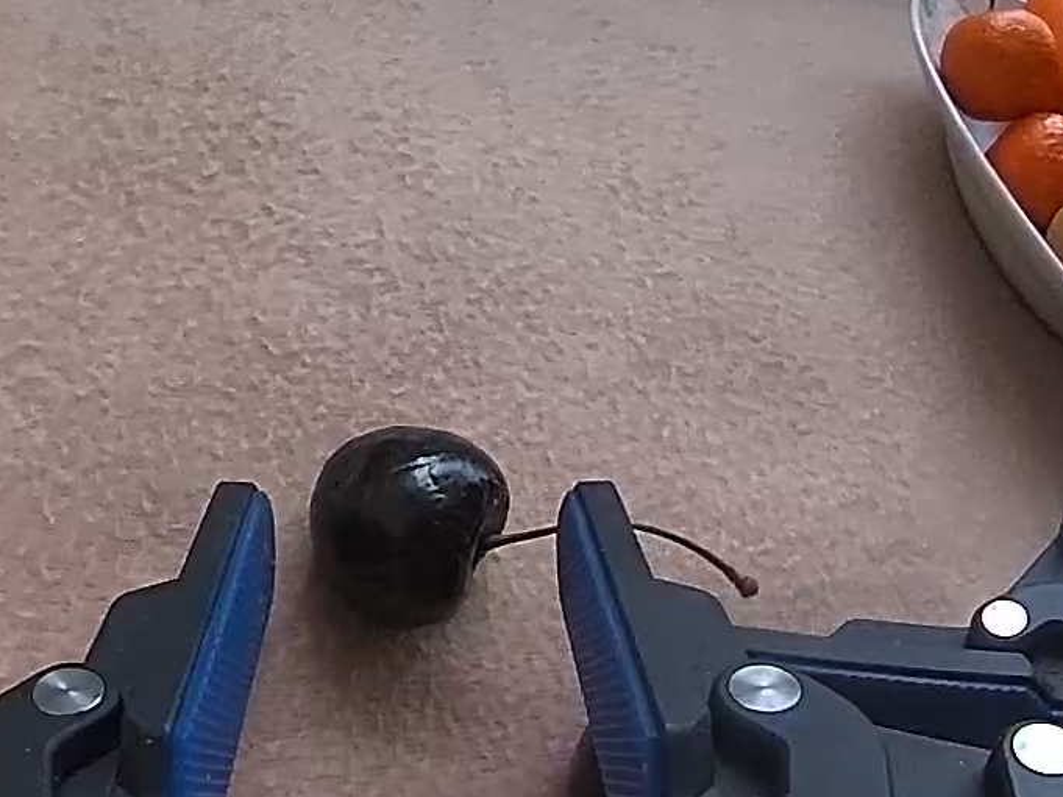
[request] Someone sharing the camera's viewpoint is told to glance toward the white flowered plate at x=1031, y=258. With 12 o'clock straight ahead, should they glance nearer 3 o'clock or 9 o'clock?
[reply] 3 o'clock
[request] Is more or less of the white flowered plate at x=1031, y=258 found on the photo's left half than on its right half?
[reply] less
